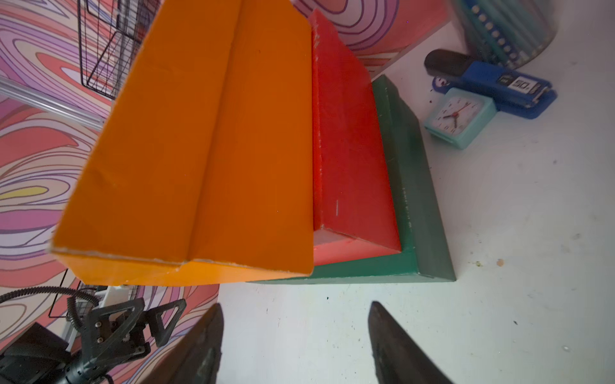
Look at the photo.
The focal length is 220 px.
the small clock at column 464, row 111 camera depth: 0.292 m
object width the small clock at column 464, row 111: 0.064 m
